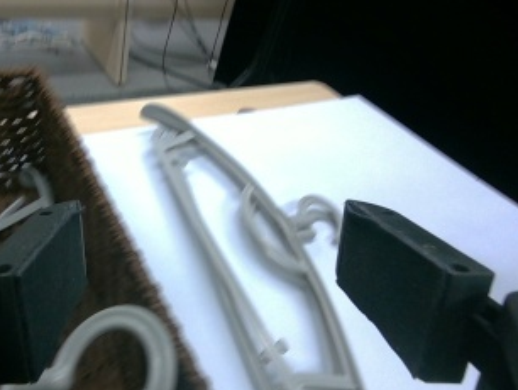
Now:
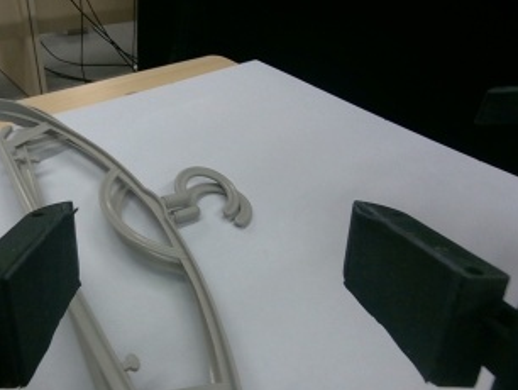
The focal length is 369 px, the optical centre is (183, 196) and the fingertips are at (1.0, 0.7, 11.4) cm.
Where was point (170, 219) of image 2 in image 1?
[298, 237]
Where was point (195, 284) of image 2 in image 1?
[319, 294]
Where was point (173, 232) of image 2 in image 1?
[299, 249]
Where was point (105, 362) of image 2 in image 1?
[258, 339]
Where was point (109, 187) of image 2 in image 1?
[247, 200]
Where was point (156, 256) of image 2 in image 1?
[284, 267]
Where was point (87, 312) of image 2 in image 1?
[244, 299]
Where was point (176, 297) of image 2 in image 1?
[300, 303]
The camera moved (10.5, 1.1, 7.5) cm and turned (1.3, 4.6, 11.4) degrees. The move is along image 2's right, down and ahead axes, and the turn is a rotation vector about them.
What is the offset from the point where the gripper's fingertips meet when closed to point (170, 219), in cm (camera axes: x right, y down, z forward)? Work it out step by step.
Same point in image 1: (298, 237)
Lens distortion: small
Corrected for the turn = (298, 237) rotated by (-1.3, -4.6, -11.4) degrees = (273, 224)
Shift in x = 273 - 170 = 103 px
Pixels from centre = 273 - 183 = 90 px
Depth = (focal length * move right - pixels from centre * move ahead) / shift = (369 * 10.5 - 90 * 7.5) / 103 = (3874.5 - 675) / 103 = 3199.5 / 103 = 31.1 cm
Right of the camera = (x - centre x) * depth / focal length = (170 - 183) * 31.1 / 369 = -1.1 cm
Down from the camera = (y - centre y) * depth / focal length = (219 - 196) * 31.1 / 369 = 1.9 cm
Offset = (right, down, depth) - fingertips = (-1.1, 1.9, 31.1) - (1.0, 0.7, 11.4) = (-2.1, 1.2, 19.7) cm
Would closing now pinch that exact spot? no
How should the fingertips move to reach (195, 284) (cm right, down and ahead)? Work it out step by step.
Same point in image 1: (319, 294)
Lens distortion: small
Corrected for the turn = (319, 294) rotated by (-1.3, -4.6, -11.4) degrees = (304, 275)
Shift in x = 304 - 195 = 109 px
Pixels from centre = 304 - 183 = 121 px
Depth = (focal length * move right - pixels from centre * move ahead) / shift = (369 * 10.5 - 121 * 7.5) / 109 = (3874.5 - 907.5) / 109 = 2967 / 109 = 27.2 cm
Right of the camera = (x - centre x) * depth / focal length = (195 - 183) * 27.2 / 369 = 0.9 cm
Down from the camera = (y - centre y) * depth / focal length = (284 - 196) * 27.2 / 369 = 6.5 cm
Offset = (right, down, depth) - fingertips = (0.9, 6.5, 27.2) - (1.0, 0.7, 11.4) = (-0.1, 5.8, 15.8) cm
Would closing now pinch that exact spot? no
